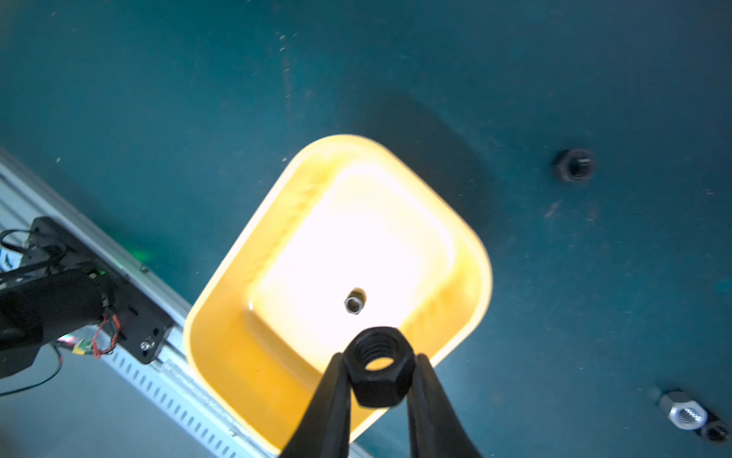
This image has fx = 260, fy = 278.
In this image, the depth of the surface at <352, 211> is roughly 9.4 in.
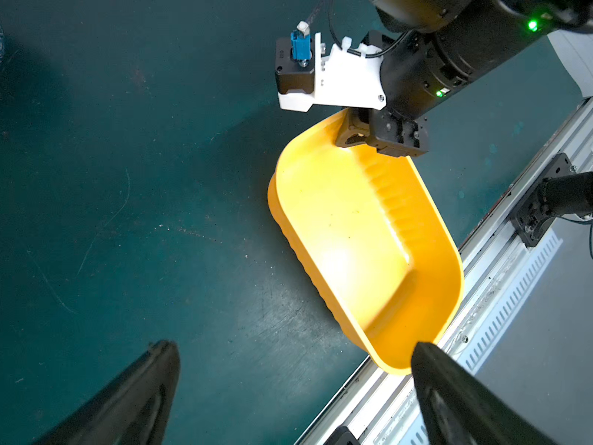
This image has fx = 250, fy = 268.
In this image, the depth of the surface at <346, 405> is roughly 12.5 in.
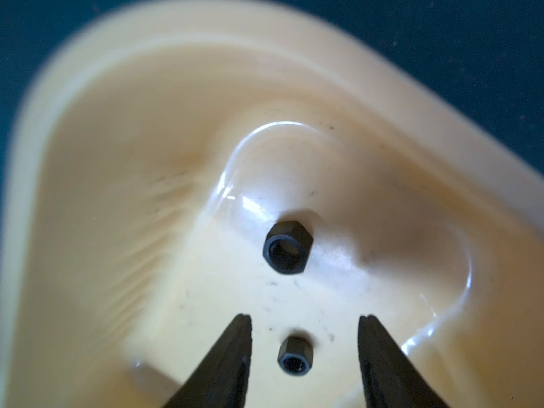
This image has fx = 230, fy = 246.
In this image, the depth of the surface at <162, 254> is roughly 4.8 in.
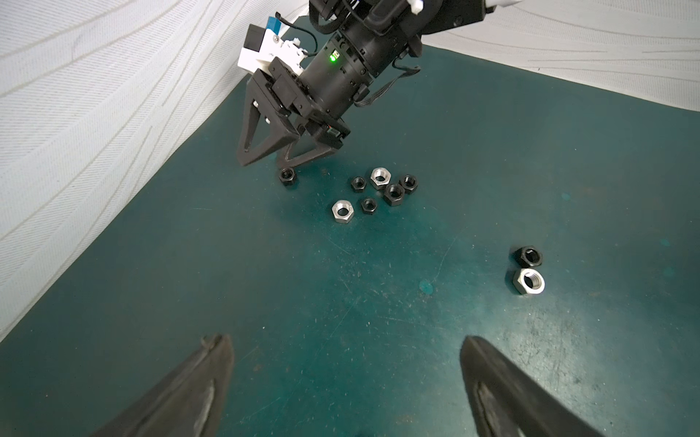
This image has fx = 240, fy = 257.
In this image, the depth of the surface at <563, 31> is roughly 14.4 in.
